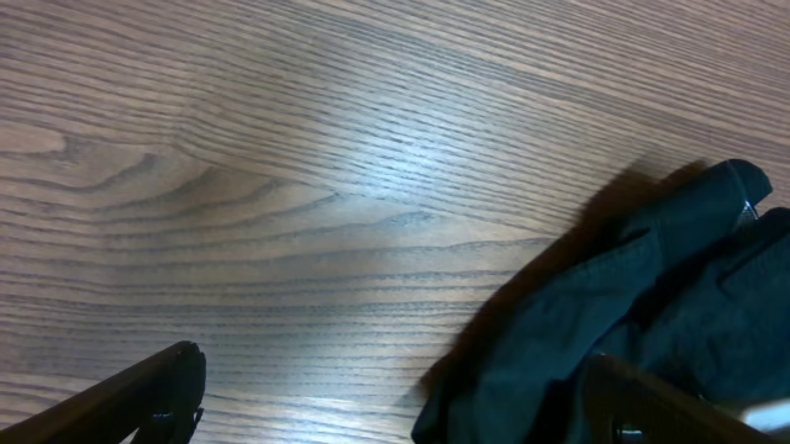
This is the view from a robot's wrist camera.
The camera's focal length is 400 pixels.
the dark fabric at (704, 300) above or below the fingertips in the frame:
Above
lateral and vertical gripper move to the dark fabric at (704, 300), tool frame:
Right 0.172 m; down 0.064 m
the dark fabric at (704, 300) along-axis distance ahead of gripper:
0.110 m
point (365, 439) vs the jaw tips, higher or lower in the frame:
Lower
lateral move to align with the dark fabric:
Right 0.172 m
